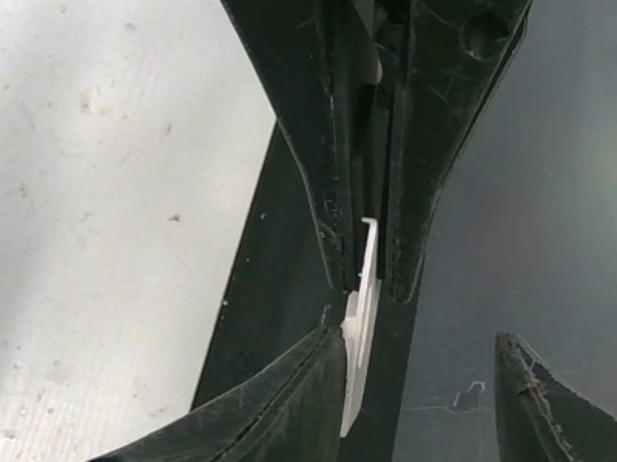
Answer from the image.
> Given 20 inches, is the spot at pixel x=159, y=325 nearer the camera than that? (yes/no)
yes
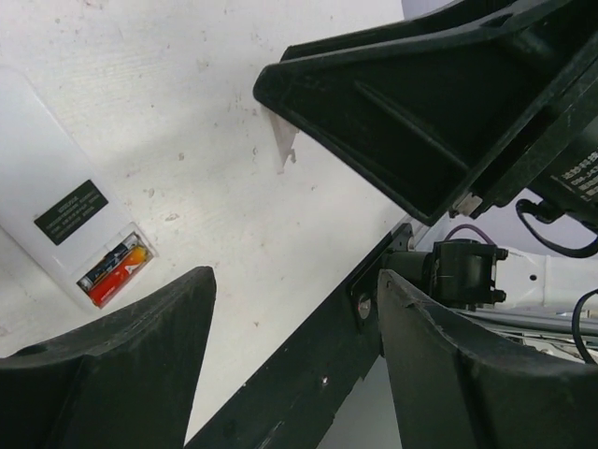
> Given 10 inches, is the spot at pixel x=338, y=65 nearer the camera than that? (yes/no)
yes
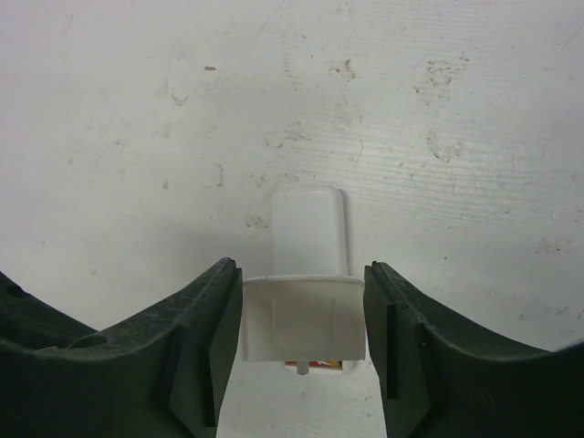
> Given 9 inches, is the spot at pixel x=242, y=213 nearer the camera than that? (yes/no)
no
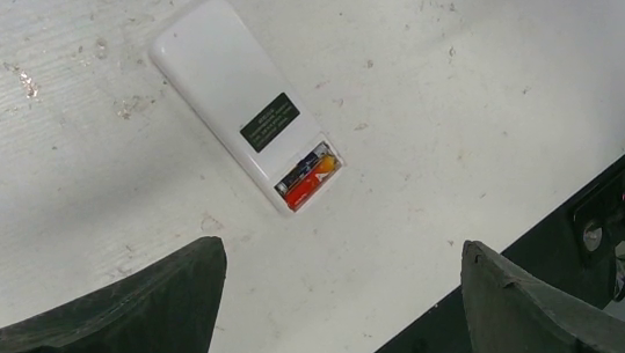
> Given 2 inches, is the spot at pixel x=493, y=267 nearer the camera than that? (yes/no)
no
